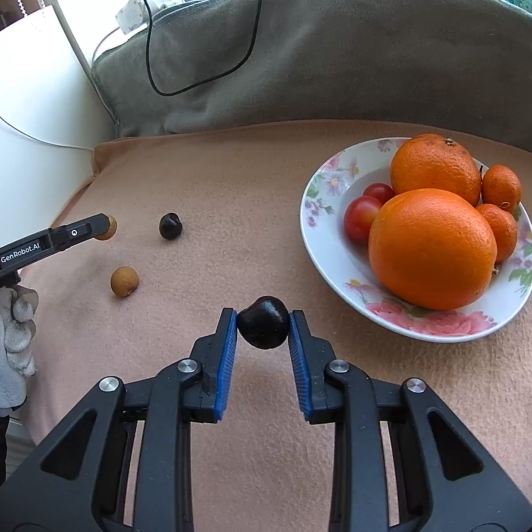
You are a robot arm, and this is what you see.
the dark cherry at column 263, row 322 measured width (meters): 0.024
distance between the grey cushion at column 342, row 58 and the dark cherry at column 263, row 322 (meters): 0.245
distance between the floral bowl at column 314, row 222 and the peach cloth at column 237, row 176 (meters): 0.133
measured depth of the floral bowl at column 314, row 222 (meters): 0.169
